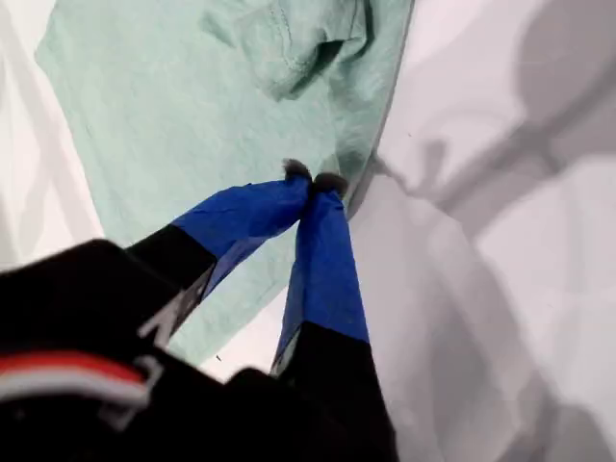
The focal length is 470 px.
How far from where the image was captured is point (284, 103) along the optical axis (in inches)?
7.94

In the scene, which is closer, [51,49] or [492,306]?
[492,306]

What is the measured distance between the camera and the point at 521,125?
0.491 feet

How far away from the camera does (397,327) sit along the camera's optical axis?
7.72 inches

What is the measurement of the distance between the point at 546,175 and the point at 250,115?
0.416 ft

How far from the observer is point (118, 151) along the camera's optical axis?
307mm

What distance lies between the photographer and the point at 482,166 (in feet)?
0.53

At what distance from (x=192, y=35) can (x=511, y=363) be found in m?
0.20

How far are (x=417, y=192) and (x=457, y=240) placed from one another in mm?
23

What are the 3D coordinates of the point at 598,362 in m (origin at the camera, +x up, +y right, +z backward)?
(-0.042, 0.093, -0.151)

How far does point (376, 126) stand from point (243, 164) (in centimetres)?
7.5

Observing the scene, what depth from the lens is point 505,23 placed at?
146 millimetres

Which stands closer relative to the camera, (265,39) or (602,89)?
(602,89)

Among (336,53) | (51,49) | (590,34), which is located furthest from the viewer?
(51,49)

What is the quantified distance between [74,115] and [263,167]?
0.20 meters

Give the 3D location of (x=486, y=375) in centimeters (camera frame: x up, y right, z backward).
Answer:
(-5.3, 6.7, -17.5)

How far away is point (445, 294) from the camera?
17.9 centimetres

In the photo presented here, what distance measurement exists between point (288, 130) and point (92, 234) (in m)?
0.23

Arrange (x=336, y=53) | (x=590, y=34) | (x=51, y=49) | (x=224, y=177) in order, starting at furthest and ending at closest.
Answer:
(x=51, y=49) > (x=224, y=177) > (x=336, y=53) > (x=590, y=34)

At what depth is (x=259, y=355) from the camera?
261 millimetres

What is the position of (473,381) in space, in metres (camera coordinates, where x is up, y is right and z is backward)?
(-0.057, 0.063, -0.179)

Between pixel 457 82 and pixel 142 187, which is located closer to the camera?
pixel 457 82

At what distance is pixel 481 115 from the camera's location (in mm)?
157
